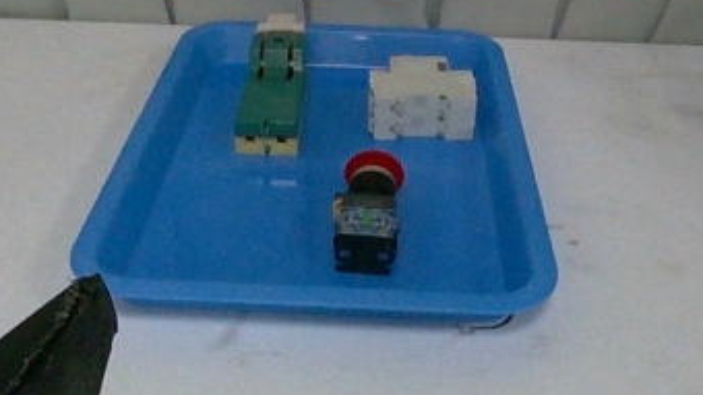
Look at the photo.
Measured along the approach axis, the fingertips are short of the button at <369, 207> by 31 cm.
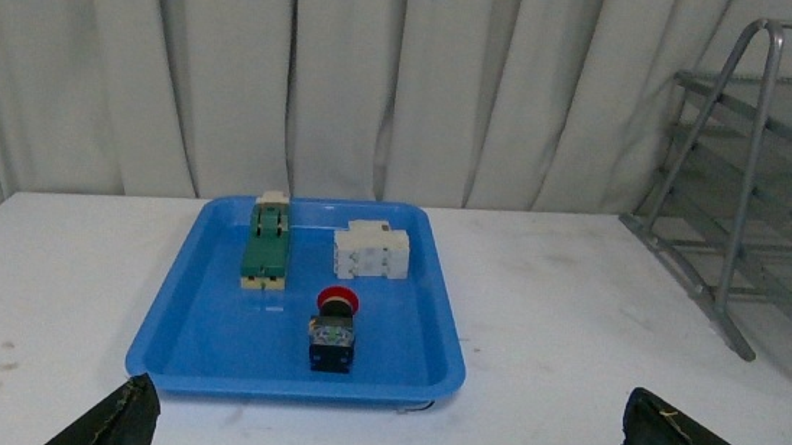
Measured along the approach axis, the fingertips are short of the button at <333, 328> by 31 cm.
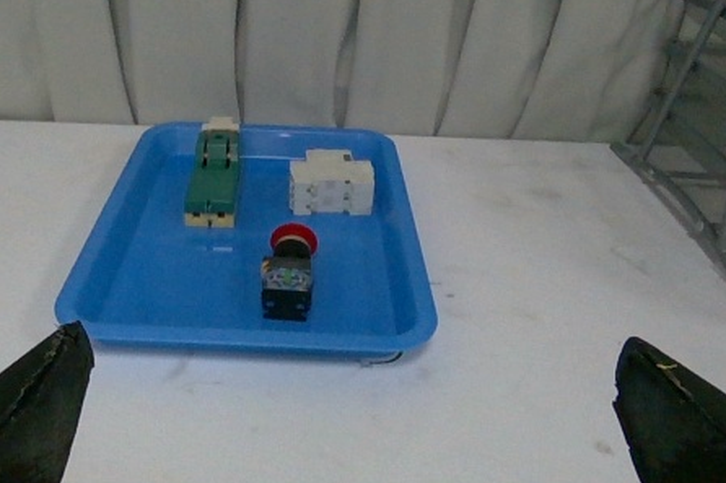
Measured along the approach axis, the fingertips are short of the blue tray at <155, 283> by 33 cm.
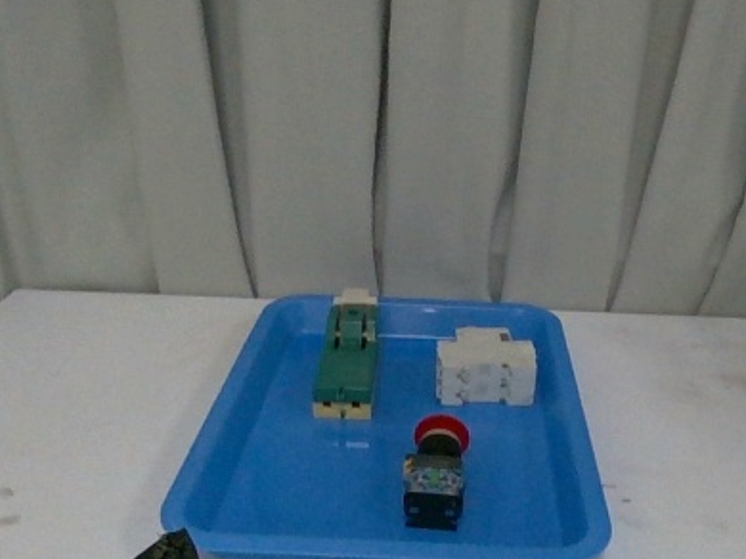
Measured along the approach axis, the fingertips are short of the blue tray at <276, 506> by 31 cm.
